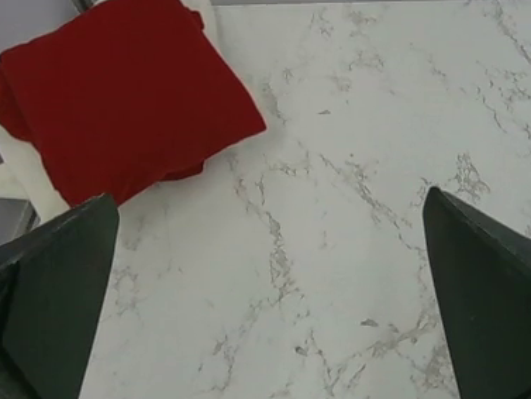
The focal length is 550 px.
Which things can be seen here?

A folded dark red cloth, something white under or beside it, a pale veined surface and two dark gripper fingers are in view.

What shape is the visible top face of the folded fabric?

Roughly a four-sided, tilted rectangle

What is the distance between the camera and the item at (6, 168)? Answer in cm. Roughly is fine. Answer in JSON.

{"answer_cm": 53}

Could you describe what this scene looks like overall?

A folded piece of dark red fabric sits toward the upper left of a pale, marble-patterned surface, with something white showing beneath or beside it. Two dark gripper fingers come into view from the lower left and right sides. The rest of the surface is mostly empty.

